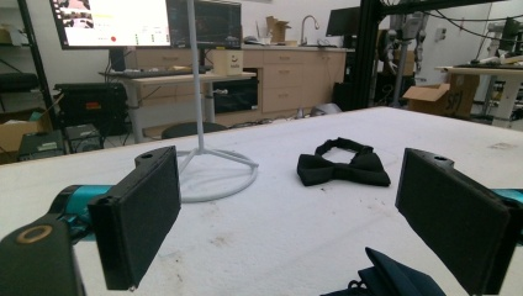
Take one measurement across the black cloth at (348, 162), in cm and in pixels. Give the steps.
Real size: about 9.4 cm
Endpoints: (299, 162), (380, 162)
Apparent size = 380 - 299 = 81 px
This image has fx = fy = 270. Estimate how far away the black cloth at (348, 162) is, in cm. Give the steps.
Distance = focal length * real size / apparent size = 270 * 9.4 / 81 = 31.3 cm
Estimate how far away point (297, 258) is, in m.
0.187
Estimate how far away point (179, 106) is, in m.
1.941
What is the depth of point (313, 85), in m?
3.317
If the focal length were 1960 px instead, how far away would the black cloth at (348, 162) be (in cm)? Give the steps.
Distance = focal length * real size / apparent size = 1960 * 9.4 / 81 = 227.5 cm
